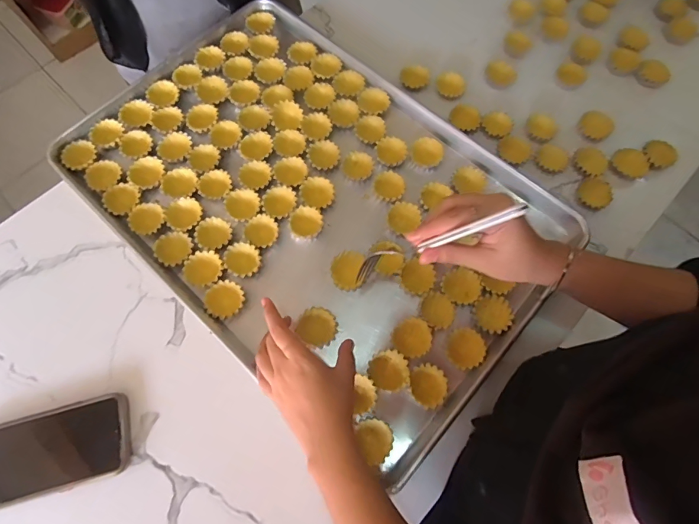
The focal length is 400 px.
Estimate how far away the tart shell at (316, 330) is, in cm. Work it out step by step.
Opposite edges: (295, 328), (337, 328)
Real size: about 5.0 cm
Apparent size = 337 - 295 = 42 px
Depth = focal length * real size / apparent size = 400 * 5.0 / 42 = 47.6 cm
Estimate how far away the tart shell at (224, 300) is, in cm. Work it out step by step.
Opposite edges: (202, 300), (245, 300)
Real size: about 5.1 cm
Apparent size = 245 - 202 = 43 px
Depth = focal length * real size / apparent size = 400 * 5.1 / 43 = 47.4 cm
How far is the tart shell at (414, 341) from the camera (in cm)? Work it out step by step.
Opposite edges: (411, 316), (411, 359)
Real size: about 5.0 cm
Apparent size = 359 - 316 = 43 px
Depth = focal length * real size / apparent size = 400 * 5.0 / 43 = 46.5 cm
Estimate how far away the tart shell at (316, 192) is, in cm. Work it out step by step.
Opposite edges: (298, 193), (334, 193)
Real size: about 4.8 cm
Apparent size = 334 - 298 = 36 px
Depth = focal length * real size / apparent size = 400 * 4.8 / 36 = 53.3 cm
